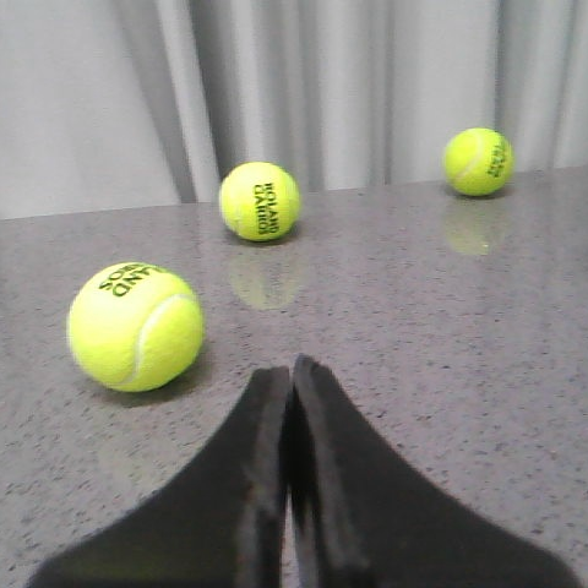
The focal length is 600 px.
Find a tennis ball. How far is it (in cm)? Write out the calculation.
Location: (135, 325)
Endpoints: (67, 327), (203, 327)
Size in pixels = 203 - 67 = 136 px
Real size ~ 6.7 cm
Depth = focal length * real size / size in pixels = 600 * 6.7 / 136 = 29.6 cm
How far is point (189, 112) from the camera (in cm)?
60.3
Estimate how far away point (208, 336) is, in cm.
37.1
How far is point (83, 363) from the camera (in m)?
0.300
